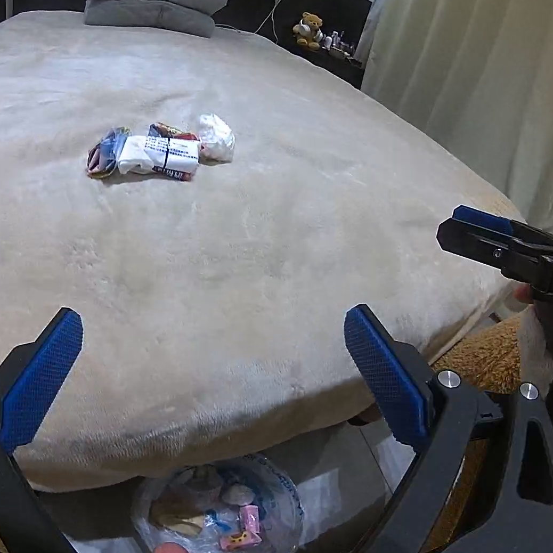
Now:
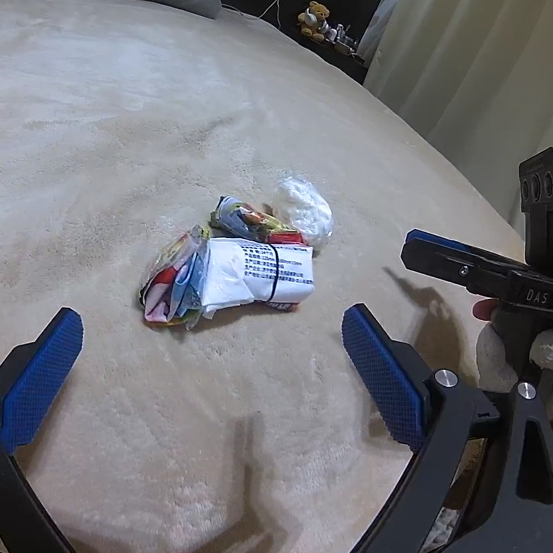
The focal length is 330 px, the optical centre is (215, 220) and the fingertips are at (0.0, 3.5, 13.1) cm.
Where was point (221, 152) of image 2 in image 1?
[169, 112]
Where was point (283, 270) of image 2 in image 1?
[173, 148]
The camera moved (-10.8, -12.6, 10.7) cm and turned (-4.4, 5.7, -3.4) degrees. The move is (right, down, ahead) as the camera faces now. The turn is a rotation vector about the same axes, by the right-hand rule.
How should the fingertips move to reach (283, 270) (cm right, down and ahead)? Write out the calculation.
Match in image 1: (173, 148)
Lens distortion: small
With the camera's turn undone = (173, 148) rotated by (4.4, -5.7, 3.4) degrees = (143, 116)
Parallax in y = 116 − 270 = -154 px
Pixels from centre = 116 − 220 = -104 px
Depth = (focal length × move down − pixels from centre × move ahead) ÷ parallax = (330 × (-12.6) − (-104) × 10.7) ÷ (-154) = (-4158 − (-1112.8)) ÷ (-154) = -3045.2 ÷ (-154) = 19.8 cm
Right of the camera = (x − centre x) × depth ÷ focal length = (283 − 215) × 19.8 ÷ 330 = 4.1 cm
Down from the camera = (y − centre y) × depth ÷ focal length = (270 − 220) × 19.8 ÷ 330 = 3.0 cm
Offset = (right, down, depth) − fingertips = (4.1, 3.0, 19.8) − (0.0, 3.5, 13.1) = (4.1, -0.5, 6.7) cm
Would closing now pinch that exact spot? no
